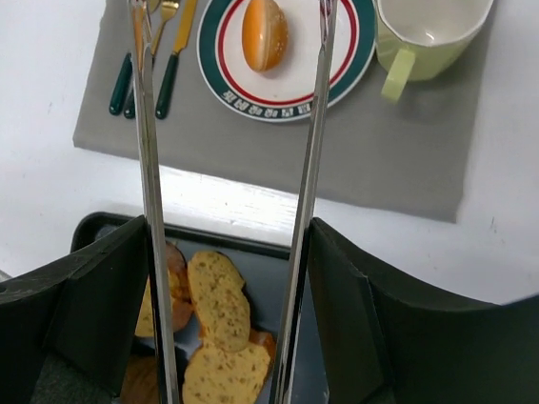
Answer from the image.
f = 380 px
**Question:** Down or up in the picture: which way must the toasted slice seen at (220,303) go to end up at the small orange oval roll?
**Answer:** up

**Question:** Which side of the jaws is the toasted slice on in the picture, left or right?
**Answer:** left

**Question:** Based on this photo, does the end effector appear left of the small orange oval roll?
**Answer:** yes

